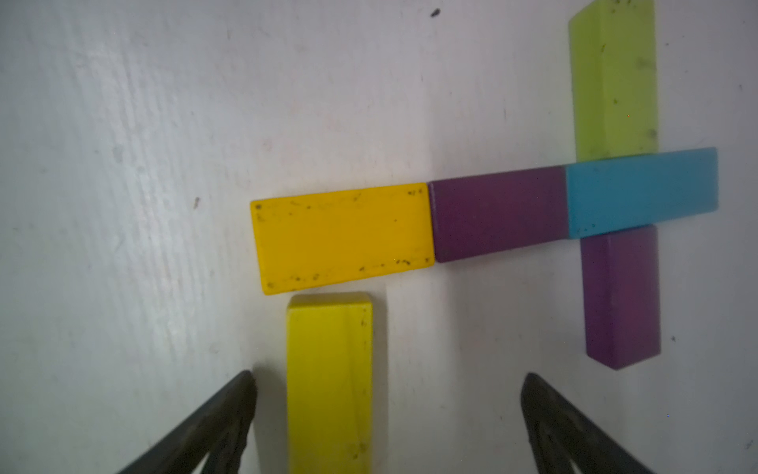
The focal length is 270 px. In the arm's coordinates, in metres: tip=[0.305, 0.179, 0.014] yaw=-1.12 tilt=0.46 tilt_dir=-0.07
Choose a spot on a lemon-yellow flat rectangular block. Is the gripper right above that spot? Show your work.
Lemon-yellow flat rectangular block: at (329, 382)
Spot straight below the gripper: (375, 368)
Offset right in the image ~ -0.019 m
Offset up in the image ~ 0.005 m (as if seen from straight overhead; perspective puts the point's pixel below the landing spot)
Image right, in the arm's axes = (cos(yaw), sin(yaw)) = (cos(-1.12), sin(-1.12)) = (0.436, -0.900)
Image up, in the arm's axes = (-sin(yaw), cos(yaw)) = (0.900, 0.436)
Move = offset right * image right + offset up * image up = -0.019 * (0.436, -0.900) + 0.005 * (0.900, 0.436) = (-0.004, 0.019) m
Goal = tip + move = (0.305, 0.179) + (-0.004, 0.019) = (0.301, 0.198) m
Distance to move = sqrt((-0.004)**2 + 0.019**2) = 0.019 m
Lined up (within 0.02 m)? 0.019 < 0.02, so yes
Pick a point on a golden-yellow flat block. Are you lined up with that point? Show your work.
Golden-yellow flat block: at (342, 237)
Spot straight below the gripper: (375, 368)
Offset right in the image ~ -0.015 m
Offset up in the image ~ 0.050 m
Image right, in the arm's axes = (cos(yaw), sin(yaw)) = (cos(-1.12), sin(-1.12)) = (0.436, -0.900)
Image up, in the arm's axes = (-sin(yaw), cos(yaw)) = (0.900, 0.436)
Move = offset right * image right + offset up * image up = -0.015 * (0.436, -0.900) + 0.050 * (0.900, 0.436) = (0.038, 0.035) m
Goal = tip + move = (0.305, 0.179) + (0.038, 0.035) = (0.343, 0.214) m
Distance to move = sqrt(0.038**2 + 0.035**2) = 0.052 m
Lined up (within 0.02 m)? 0.052 >= 0.02, so no
